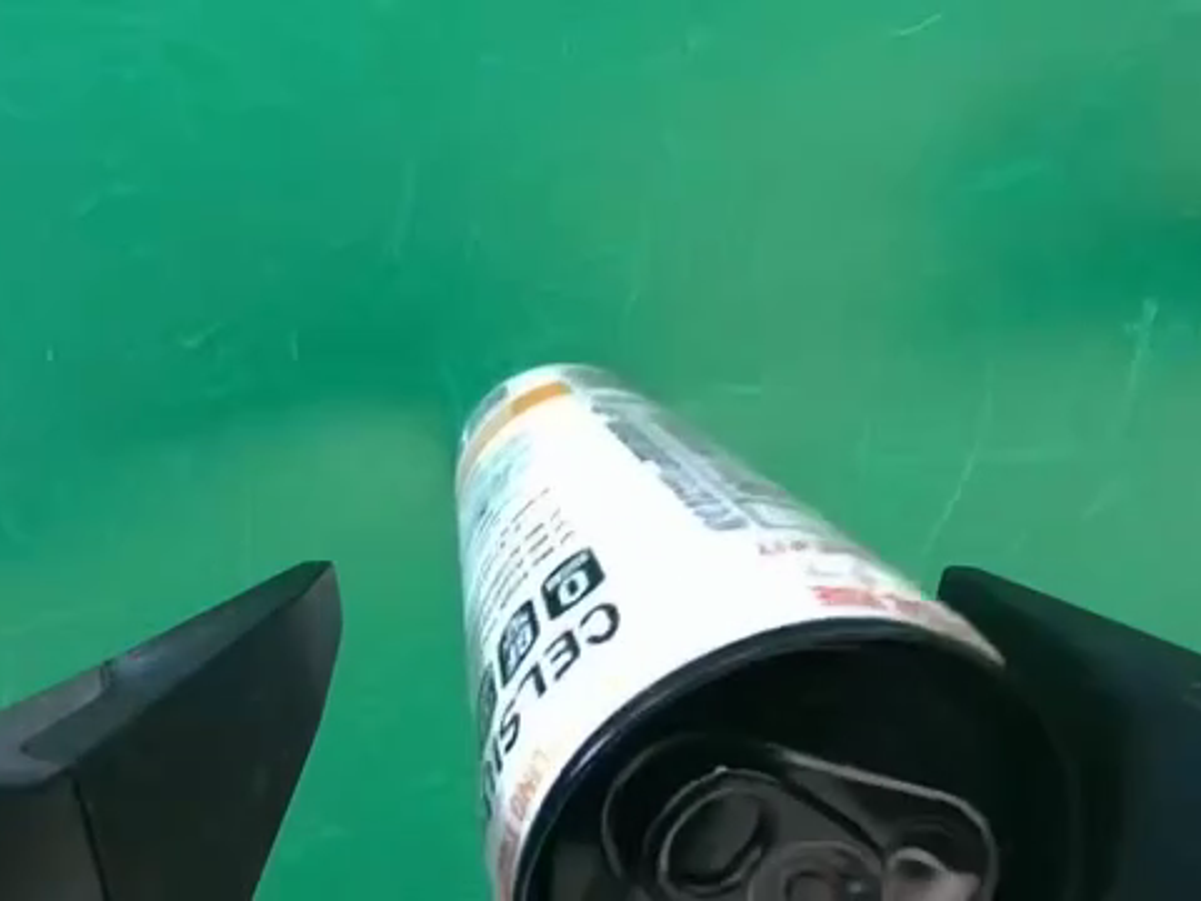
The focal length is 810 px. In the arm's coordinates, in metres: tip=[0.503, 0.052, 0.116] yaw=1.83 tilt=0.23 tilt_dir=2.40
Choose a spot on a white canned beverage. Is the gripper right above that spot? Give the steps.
White canned beverage: pixel (746, 709)
Spot straight below the gripper: (642, 599)
Error right in the picture ≈ -0.001 m
Error up in the picture ≈ 0.004 m
Picture right, in the arm's axes = (cos(yaw), sin(yaw)) = (cos(1.83), sin(1.83)) = (-0.256, 0.967)
Picture up, in the arm's axes = (-sin(yaw), cos(yaw)) = (-0.967, -0.256)
Move = error right × picture right + error up × picture up = -0.001 × (-0.256, 0.967) + 0.004 × (-0.967, -0.256) = (-0.004, -0.002) m
Goal = tip + move = (0.503, 0.052) + (-0.004, -0.002) = (0.499, 0.050) m
Distance to move = √((-0.004)² + (-0.002)²) = 0.004 m
Lined up (within 0.02 m)? 0.004 < 0.02, so yes
